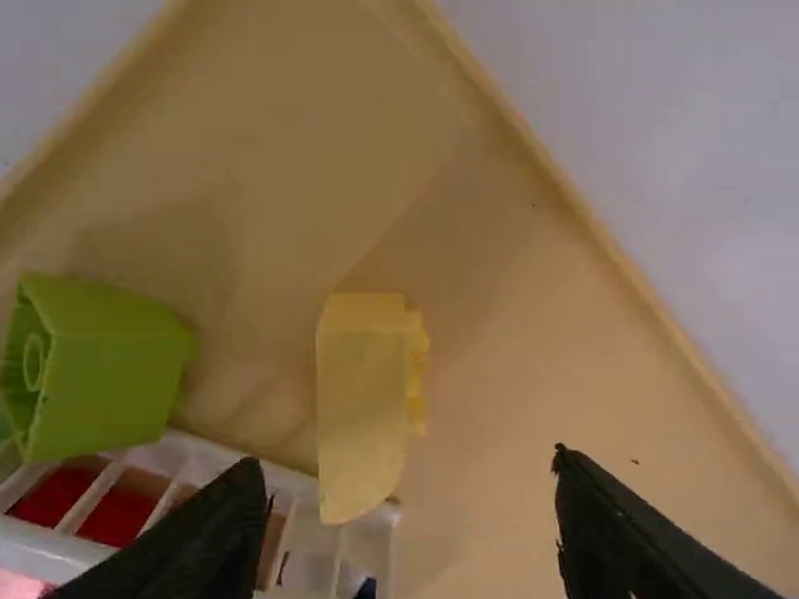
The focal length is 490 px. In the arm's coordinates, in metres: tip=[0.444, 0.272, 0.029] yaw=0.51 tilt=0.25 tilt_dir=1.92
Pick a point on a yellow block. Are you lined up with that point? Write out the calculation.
Yellow block: at (361, 412)
Where the gripper would land: (409, 435)
Gap right in the picture ≈ -0.011 m
Gap up in the picture ≈ 0.006 m
Picture right, in the arm's axes = (cos(yaw), sin(yaw)) = (cos(0.51), sin(0.51)) = (0.873, 0.488)
Picture up, in the arm's axes = (-sin(yaw), cos(yaw)) = (-0.488, 0.873)
Move = gap right × picture right + gap up × picture up = -0.011 × (0.873, 0.488) + 0.006 × (-0.488, 0.873) = (-0.013, 0.000) m
Target = tip + move = (0.444, 0.272) + (-0.013, 0.000) = (0.431, 0.272) m
Length of the move = √((-0.013)² + 0.000²) = 0.013 m
Lined up (within 0.02 m)? 0.013 < 0.02, so yes
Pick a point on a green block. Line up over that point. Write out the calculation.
Green block: at (114, 374)
Where the gripper would land: (409, 435)
Gap right in the picture ≈ -0.067 m
Gap up in the picture ≈ 0.016 m
Picture right, in the arm's axes = (cos(yaw), sin(yaw)) = (cos(0.51), sin(0.51)) = (0.873, 0.488)
Picture up, in the arm's axes = (-sin(yaw), cos(yaw)) = (-0.488, 0.873)
Move = gap right × picture right + gap up × picture up = -0.067 × (0.873, 0.488) + 0.016 × (-0.488, 0.873) = (-0.066, -0.019) m
Target = tip + move = (0.444, 0.272) + (-0.066, -0.019) = (0.378, 0.253) m
Length of the move = √((-0.066)² + (-0.019)²) = 0.069 m
Lined up already (within 0.02 m)? 0.069 ≥ 0.02, so no
